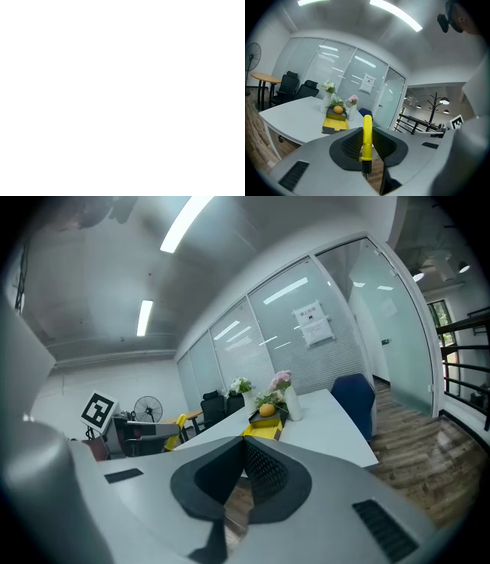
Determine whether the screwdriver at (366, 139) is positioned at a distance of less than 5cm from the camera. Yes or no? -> no
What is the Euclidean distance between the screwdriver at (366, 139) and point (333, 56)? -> The actual distance between the screwdriver at (366, 139) and point (333, 56) is close to 194.4cm.
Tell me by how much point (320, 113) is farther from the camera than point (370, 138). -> The front-to-back separation from point (370, 138) back to point (320, 113) is 40.8cm.
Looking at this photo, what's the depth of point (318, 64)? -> In camera coordinates, point (318, 64) has a depth of 115.0cm.
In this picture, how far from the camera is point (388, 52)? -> In camera coordinates, point (388, 52) has a depth of 171.9cm.
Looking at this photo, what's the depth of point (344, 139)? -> From the look of it, point (344, 139) is 5.7cm from the camera.
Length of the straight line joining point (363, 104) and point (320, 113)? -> Between point (363, 104) and point (320, 113), the distance is 114.2cm.
